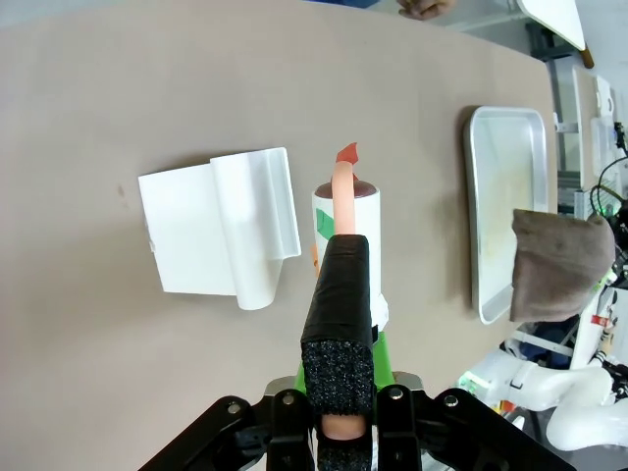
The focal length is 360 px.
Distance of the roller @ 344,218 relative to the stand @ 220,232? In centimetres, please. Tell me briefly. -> roughly 11.9 cm
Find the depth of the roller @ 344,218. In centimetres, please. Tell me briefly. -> I'd say 16.7 cm.
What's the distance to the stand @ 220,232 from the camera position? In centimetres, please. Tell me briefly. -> About 25.3 cm from the camera.
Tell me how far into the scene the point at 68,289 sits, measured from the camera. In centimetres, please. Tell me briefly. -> 25.0 cm from the camera.
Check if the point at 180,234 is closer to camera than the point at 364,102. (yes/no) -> yes
